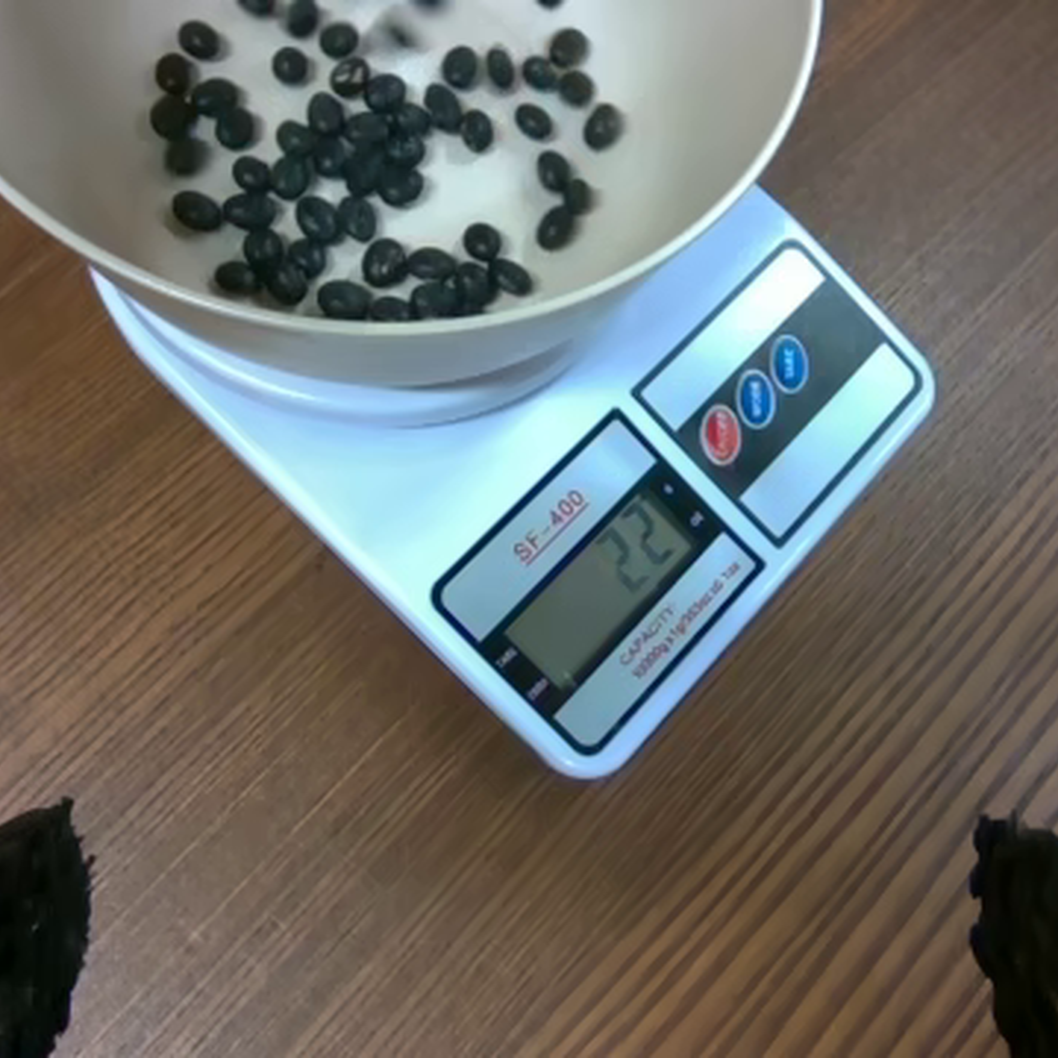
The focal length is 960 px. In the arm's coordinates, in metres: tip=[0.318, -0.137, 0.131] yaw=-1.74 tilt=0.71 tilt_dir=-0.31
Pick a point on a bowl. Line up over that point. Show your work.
Bowl: pixel (24, 69)
Spot straight below the gripper: (480, 812)
Offset right in the picture ~ -0.098 m
Offset up in the picture ~ 0.145 m
Picture right, in the arm's axes = (cos(yaw), sin(yaw)) = (cos(-1.74), sin(-1.74)) = (-0.168, -0.986)
Picture up, in the arm's axes = (-sin(yaw), cos(yaw)) = (0.986, -0.168)
Move = offset right * picture right + offset up * picture up = -0.098 * (-0.168, -0.986) + 0.145 * (0.986, -0.168) = (0.159, 0.072) m
Goal = tip + move = (0.318, -0.137) + (0.159, 0.072) = (0.477, -0.065) m
Distance to move = sqrt(0.159**2 + 0.072**2) = 0.175 m
Lined up already (within 0.02 m)? 0.175 >= 0.02, so no
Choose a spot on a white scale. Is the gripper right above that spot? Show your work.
White scale: pixel (580, 530)
Spot straight below the gripper: (480, 812)
Offset right in the picture ~ 0.022 m
Offset up in the picture ~ 0.068 m
Picture right, in the arm's axes = (cos(yaw), sin(yaw)) = (cos(-1.74), sin(-1.74)) = (-0.168, -0.986)
Picture up, in the arm's axes = (-sin(yaw), cos(yaw)) = (0.986, -0.168)
Move = offset right * picture right + offset up * picture up = 0.022 * (-0.168, -0.986) + 0.068 * (0.986, -0.168) = (0.063, -0.033) m
Goal = tip + move = (0.318, -0.137) + (0.063, -0.033) = (0.381, -0.170) m
Distance to move = sqrt(0.063**2 + (-0.033)**2) = 0.071 m
Lined up (within 0.02 m)? 0.071 >= 0.02, so no
